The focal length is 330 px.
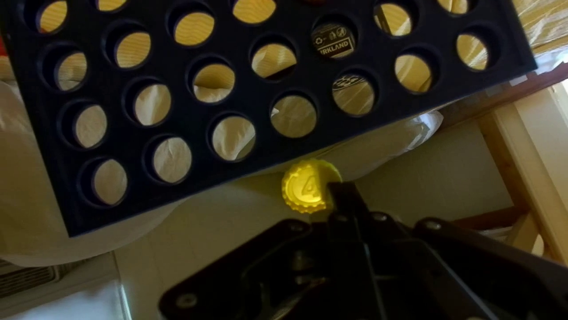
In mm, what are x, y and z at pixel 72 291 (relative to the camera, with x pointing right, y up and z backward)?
(-692, -419, -1058)

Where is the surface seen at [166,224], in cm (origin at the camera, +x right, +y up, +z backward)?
(-48.9, -25.4, -132.8)

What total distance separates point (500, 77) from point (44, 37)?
24.3 cm

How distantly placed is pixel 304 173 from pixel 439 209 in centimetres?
172.7

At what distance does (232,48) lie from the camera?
0.568 feet

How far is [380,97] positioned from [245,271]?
120mm

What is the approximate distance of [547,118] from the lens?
141.3 cm

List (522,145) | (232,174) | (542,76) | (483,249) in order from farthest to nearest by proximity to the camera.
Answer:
(522,145)
(542,76)
(232,174)
(483,249)

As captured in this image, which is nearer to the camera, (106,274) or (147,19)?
(147,19)

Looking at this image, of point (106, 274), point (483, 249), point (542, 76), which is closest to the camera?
point (483, 249)

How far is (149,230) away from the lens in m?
0.642

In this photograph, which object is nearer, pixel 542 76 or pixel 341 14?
pixel 341 14

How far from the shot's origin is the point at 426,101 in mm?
174

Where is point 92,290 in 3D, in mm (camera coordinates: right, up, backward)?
(-652, -433, -1098)

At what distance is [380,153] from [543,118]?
737 mm

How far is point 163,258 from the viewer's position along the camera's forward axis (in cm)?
128.8

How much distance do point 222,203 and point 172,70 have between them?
4.439ft

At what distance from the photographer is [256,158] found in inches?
6.79

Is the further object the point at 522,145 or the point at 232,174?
the point at 522,145

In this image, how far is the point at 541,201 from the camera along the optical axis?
1.389 meters

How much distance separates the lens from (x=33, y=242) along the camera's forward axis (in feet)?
1.521

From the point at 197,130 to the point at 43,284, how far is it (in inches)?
46.05

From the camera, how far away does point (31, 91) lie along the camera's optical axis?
0.169m
